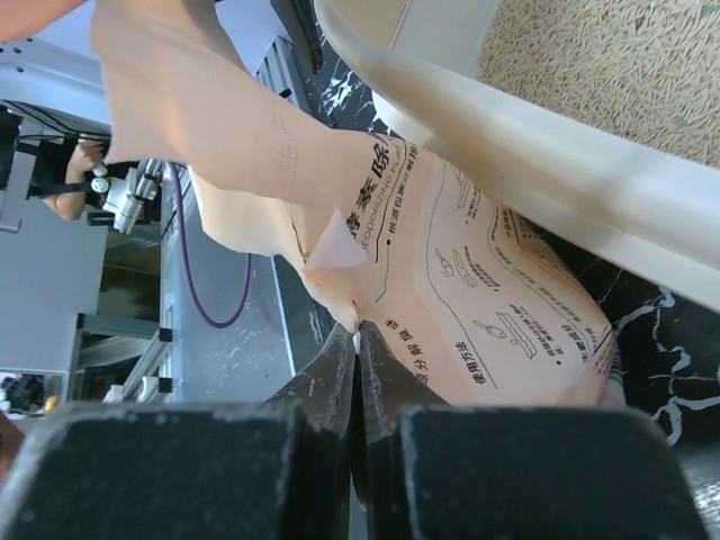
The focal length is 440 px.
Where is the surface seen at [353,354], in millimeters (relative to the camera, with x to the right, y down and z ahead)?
(-3, 20, 111)

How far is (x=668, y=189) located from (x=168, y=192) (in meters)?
1.207

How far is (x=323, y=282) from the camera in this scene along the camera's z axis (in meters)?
0.146

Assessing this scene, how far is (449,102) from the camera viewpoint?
0.185 m

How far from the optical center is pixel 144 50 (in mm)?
124

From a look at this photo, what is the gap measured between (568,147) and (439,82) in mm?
62

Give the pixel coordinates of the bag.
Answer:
[473, 304]

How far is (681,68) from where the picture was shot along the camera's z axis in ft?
0.760

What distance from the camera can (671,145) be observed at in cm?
23.4

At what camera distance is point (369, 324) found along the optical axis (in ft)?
0.449

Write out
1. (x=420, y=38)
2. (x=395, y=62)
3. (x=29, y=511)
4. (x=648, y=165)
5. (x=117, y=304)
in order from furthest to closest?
(x=117, y=304), (x=420, y=38), (x=395, y=62), (x=648, y=165), (x=29, y=511)

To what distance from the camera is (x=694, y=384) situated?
0.703 ft

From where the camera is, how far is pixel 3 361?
7.052ft

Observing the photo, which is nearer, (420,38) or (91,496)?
(91,496)

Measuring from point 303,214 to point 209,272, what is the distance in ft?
2.190

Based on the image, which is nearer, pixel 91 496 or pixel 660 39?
pixel 91 496

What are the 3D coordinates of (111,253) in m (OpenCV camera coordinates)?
(-1.788, -0.150, 3.097)

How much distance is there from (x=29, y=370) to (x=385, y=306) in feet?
8.951
